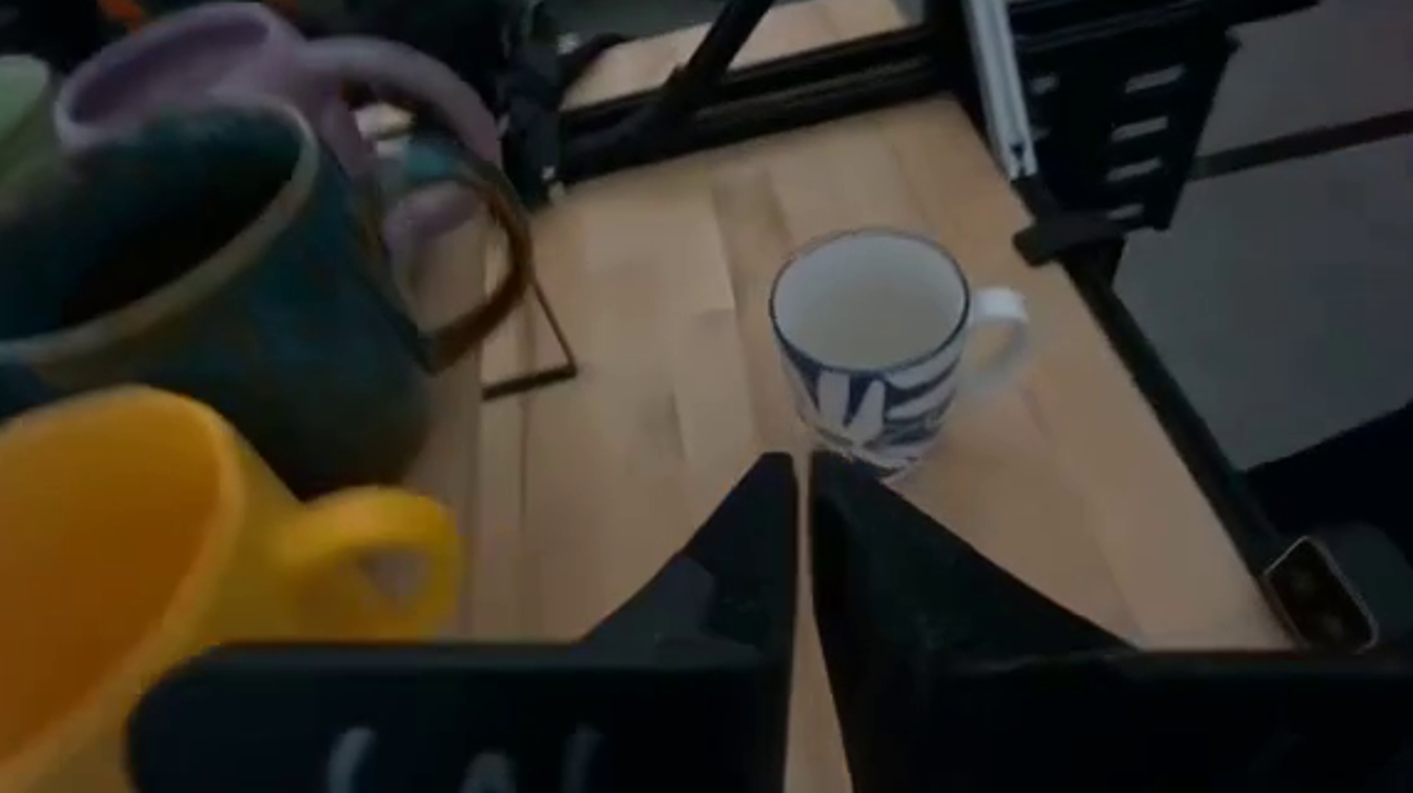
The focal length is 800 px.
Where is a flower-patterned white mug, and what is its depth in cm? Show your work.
Pixel: (878, 310)
Edge pixels: (800, 406), (960, 267)
Size in the image = sqrt((960 - 800)^2 + (406 - 267)^2) = 212 px
Actual size: about 9.3 cm
Distance = focal length * actual size / size in the image = 800 * 9.3 / 212 = 35.1 cm
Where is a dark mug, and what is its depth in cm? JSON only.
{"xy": [198, 285], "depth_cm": 18.4}
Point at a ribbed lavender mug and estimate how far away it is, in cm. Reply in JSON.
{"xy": [221, 50], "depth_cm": 27.9}
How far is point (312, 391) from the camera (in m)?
0.22
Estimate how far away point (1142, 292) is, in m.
1.54
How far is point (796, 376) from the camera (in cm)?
35.1
